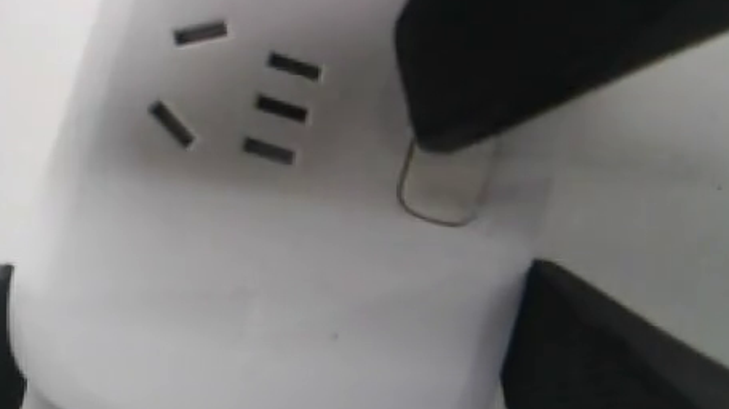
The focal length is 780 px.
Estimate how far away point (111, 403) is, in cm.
10.6
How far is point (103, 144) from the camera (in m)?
0.11
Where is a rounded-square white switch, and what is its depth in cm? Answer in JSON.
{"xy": [442, 186], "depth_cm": 10.9}
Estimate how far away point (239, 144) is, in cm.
10.6
